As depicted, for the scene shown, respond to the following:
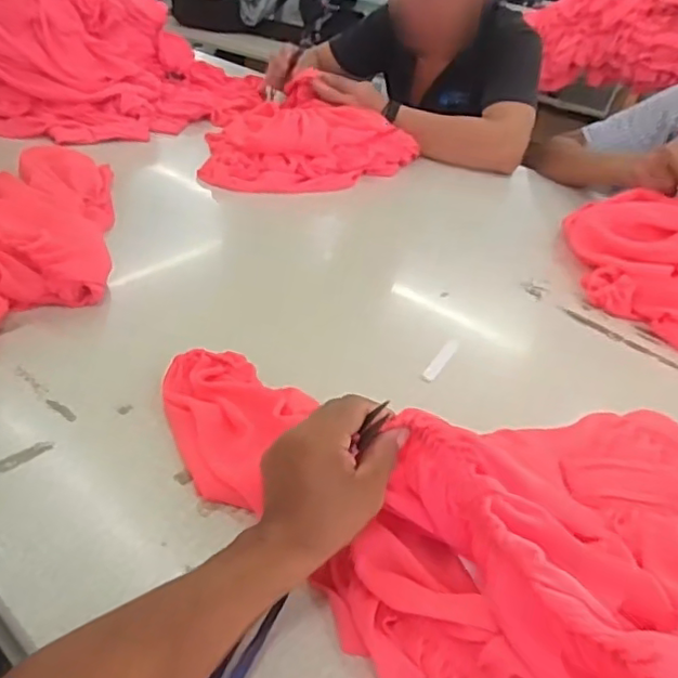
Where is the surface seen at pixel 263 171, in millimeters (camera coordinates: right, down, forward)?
(-127, -268, 1032)

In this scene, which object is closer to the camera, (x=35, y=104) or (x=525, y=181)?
(x=35, y=104)

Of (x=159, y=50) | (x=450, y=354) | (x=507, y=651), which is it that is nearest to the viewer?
(x=507, y=651)

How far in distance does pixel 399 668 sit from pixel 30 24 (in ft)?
3.55

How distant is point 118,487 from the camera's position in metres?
0.50

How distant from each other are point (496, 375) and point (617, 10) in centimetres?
191.2

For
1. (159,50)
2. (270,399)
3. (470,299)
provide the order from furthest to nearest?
(159,50), (470,299), (270,399)

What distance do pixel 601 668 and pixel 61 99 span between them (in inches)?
42.42

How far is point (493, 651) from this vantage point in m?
0.42

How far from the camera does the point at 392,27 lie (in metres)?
1.36

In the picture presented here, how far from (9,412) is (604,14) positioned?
2.28 meters

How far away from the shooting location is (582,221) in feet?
3.25

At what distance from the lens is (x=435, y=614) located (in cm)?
43.5

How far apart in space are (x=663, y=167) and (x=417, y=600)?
0.81 m

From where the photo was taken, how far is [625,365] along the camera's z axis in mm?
796

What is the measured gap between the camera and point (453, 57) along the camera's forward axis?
1359 millimetres

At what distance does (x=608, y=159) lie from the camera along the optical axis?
1.13 metres

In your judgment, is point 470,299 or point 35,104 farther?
point 35,104

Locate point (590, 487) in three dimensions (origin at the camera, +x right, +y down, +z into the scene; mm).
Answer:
(205, 127, 597)

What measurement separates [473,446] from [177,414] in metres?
0.25

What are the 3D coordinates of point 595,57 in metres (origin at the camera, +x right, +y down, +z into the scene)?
(0.785, -0.896, 2.265)

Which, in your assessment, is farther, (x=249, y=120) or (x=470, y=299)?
(x=249, y=120)

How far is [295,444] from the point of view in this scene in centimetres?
43.0
